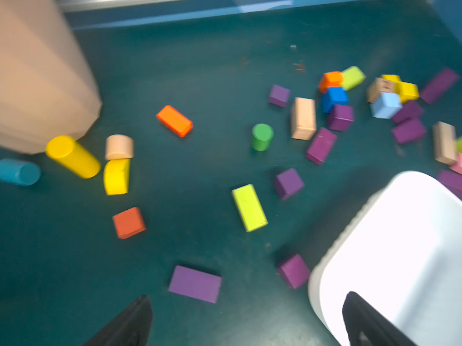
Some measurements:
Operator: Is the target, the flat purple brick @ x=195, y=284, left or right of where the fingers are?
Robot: It's left for the flat purple brick @ x=195, y=284.
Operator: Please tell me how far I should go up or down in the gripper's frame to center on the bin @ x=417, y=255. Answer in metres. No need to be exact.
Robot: For the arm to point straight at the bin @ x=417, y=255, its up/down shift in the gripper's own frame is 0.13 metres down.
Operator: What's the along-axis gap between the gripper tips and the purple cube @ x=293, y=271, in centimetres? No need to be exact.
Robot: Roughly 11 centimetres.
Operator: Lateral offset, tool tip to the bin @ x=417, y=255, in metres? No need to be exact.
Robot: 0.26 metres right or so.
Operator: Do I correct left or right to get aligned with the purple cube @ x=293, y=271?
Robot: Going by the photo, right.
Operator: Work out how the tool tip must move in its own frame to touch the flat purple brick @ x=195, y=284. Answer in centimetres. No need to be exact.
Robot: Move the gripper 6 centimetres left, 12 centimetres down and 10 centimetres forward.
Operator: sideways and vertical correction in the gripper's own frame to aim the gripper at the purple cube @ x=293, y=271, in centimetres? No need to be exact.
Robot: The sideways and vertical offset from the gripper's axis to the purple cube @ x=293, y=271 is 6 centimetres right and 11 centimetres down.
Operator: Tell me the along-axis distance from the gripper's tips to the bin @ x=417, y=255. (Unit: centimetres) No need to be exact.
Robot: Around 16 centimetres to go.
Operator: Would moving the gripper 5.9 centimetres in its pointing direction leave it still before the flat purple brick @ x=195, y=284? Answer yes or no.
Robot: Yes.
